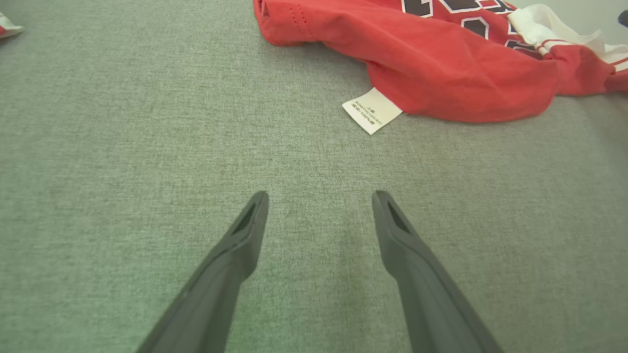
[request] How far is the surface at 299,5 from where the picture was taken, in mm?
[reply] 147 mm.
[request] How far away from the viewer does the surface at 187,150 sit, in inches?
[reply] I'd say 5.2 in.
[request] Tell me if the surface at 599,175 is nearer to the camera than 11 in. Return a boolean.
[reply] true
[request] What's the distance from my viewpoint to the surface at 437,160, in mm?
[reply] Depth: 156 mm.
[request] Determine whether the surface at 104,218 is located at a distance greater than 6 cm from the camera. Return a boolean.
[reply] true
